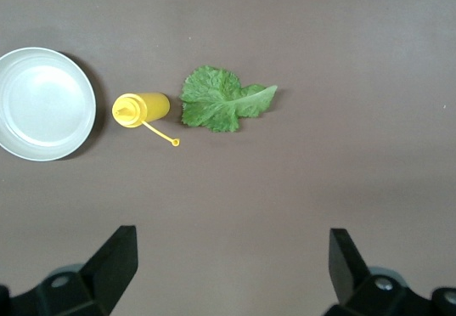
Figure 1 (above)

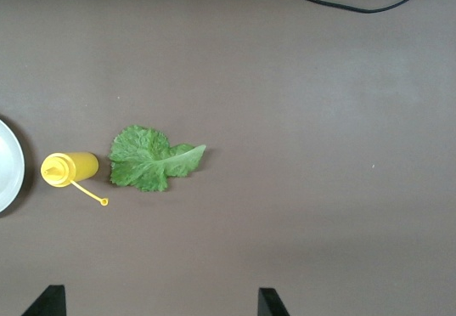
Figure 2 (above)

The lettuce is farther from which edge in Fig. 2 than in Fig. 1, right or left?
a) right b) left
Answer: a
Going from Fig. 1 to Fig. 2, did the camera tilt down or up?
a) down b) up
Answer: b
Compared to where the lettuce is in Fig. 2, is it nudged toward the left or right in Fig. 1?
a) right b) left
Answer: a
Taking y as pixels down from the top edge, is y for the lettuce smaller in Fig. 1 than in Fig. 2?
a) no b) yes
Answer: b
